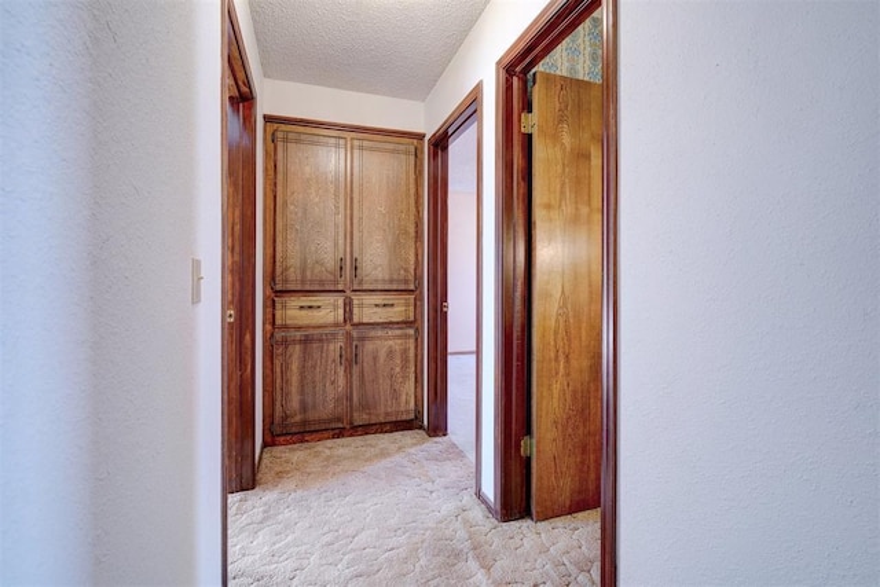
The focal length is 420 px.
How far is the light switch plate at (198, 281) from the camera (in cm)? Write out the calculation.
Endpoints: (196, 257), (196, 304)
Actual size ≈ 12.0 cm
Apparent size = 304 - 257 = 47 px
Distance = focal length · actual size / apparent size = 420 · 12.0 / 47 = 107.2 cm
